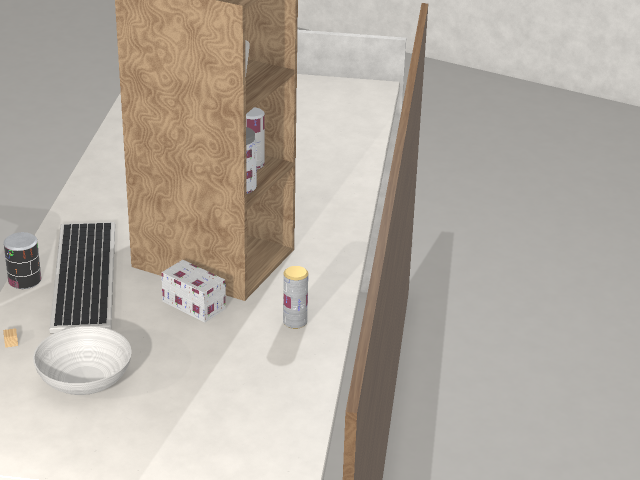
Is it the keyboard at x=84, y=276 or the surface at x=502, y=111 that's farther from the camera?

the surface at x=502, y=111

For this image, determine the depth of the box at x=193, y=290.

2.90 m

How far is the can at x=22, y=260 from me, looking through this camera?

2.98 m

Compute the norm of the vector from the keyboard at x=84, y=276 to the can at x=22, y=260.

0.15 m

